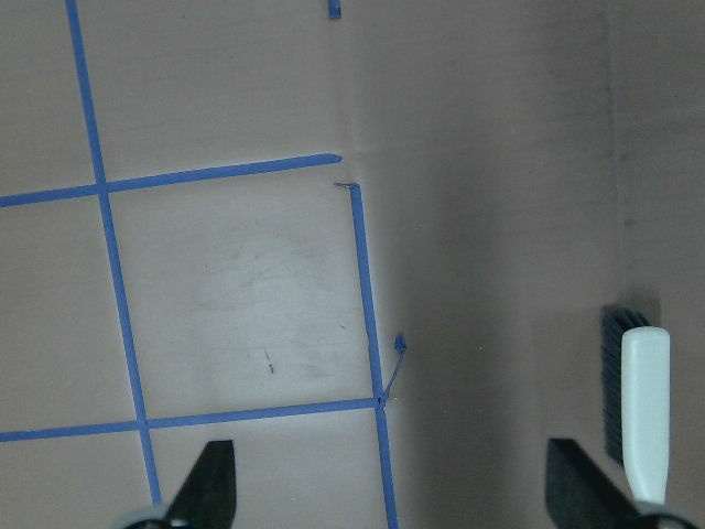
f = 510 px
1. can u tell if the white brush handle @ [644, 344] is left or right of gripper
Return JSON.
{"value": "right"}
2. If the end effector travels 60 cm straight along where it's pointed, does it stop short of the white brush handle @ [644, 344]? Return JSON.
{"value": false}
